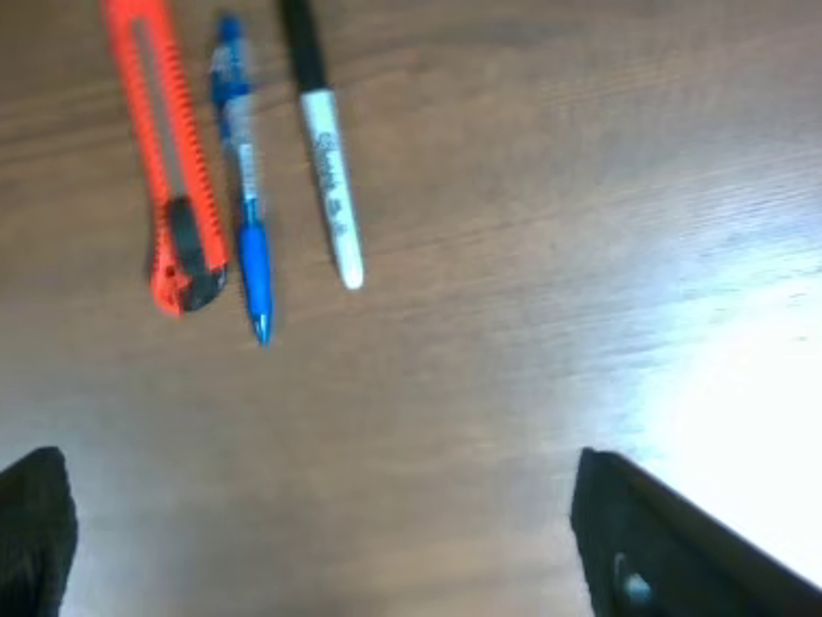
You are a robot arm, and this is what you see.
Gripper-frame vertical error to the marker at (298, 16)?

0.030m up

What is the depth gap between the gripper fingertips and the marker at (298, 16), along the approach direction only?

0.227m

What left-right shift would put the TCP in line with the marker at (298, 16)?

0.014m left

